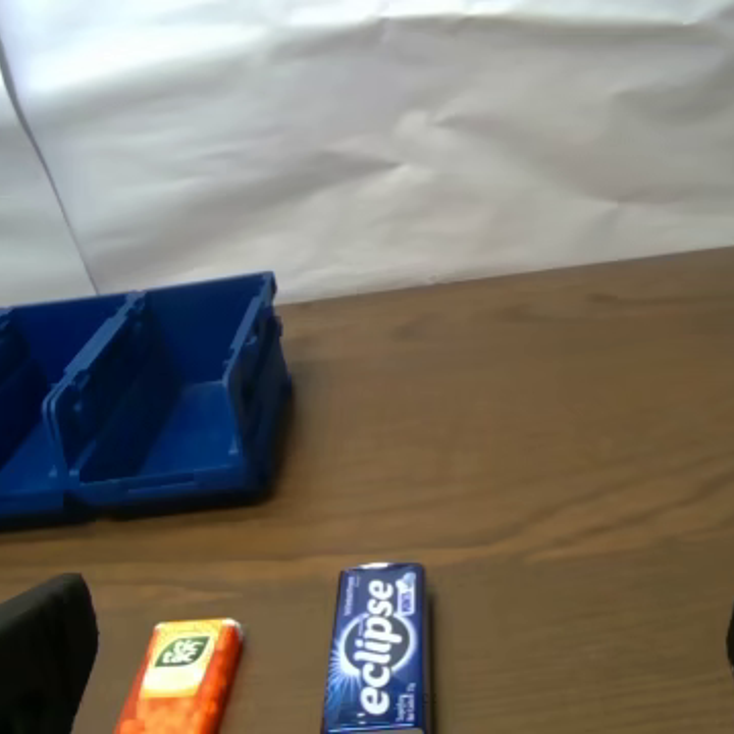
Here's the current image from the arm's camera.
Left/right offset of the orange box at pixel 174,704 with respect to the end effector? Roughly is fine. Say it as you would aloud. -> ten centimetres to the left
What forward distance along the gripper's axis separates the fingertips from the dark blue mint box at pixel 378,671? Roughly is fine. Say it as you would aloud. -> ten centimetres
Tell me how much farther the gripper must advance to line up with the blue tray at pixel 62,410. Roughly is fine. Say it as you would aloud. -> twenty-three centimetres
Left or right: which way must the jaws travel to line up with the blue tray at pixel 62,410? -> left
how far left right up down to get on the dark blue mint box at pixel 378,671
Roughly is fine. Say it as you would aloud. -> two centimetres to the left, then fifteen centimetres down
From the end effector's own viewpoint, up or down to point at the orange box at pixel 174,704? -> down
